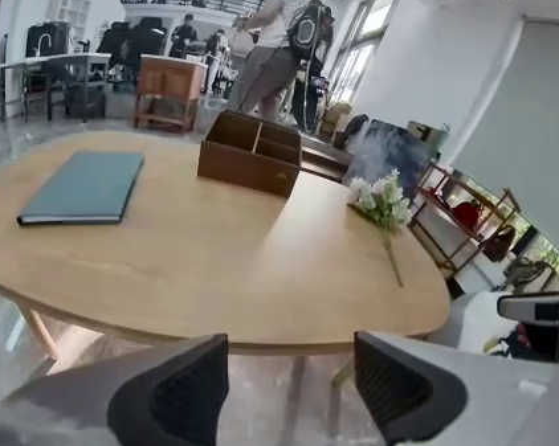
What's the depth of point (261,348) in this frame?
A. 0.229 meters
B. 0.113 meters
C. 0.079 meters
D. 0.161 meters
D. 0.161 meters
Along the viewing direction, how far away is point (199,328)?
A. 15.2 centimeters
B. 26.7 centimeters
A. 15.2 centimeters
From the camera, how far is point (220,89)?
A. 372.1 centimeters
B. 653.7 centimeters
A. 372.1 centimeters
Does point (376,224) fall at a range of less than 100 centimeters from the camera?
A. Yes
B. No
A. Yes
